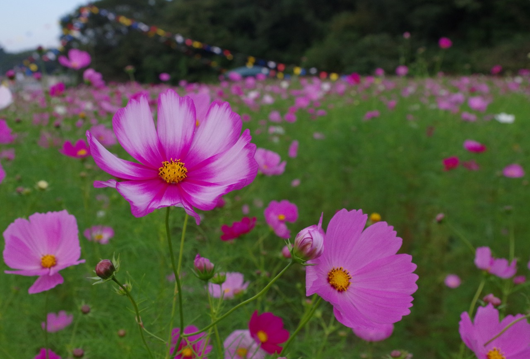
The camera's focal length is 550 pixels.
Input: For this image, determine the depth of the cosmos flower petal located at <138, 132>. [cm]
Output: Approximately 26.7 centimetres
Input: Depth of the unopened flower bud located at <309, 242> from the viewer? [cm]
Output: Approximately 23.6 centimetres
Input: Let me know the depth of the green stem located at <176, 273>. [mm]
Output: Approximately 224 millimetres
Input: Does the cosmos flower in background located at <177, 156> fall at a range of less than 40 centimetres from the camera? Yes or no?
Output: Yes
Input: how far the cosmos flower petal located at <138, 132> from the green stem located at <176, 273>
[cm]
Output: Approximately 7.9 centimetres
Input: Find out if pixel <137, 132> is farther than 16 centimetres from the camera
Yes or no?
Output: Yes
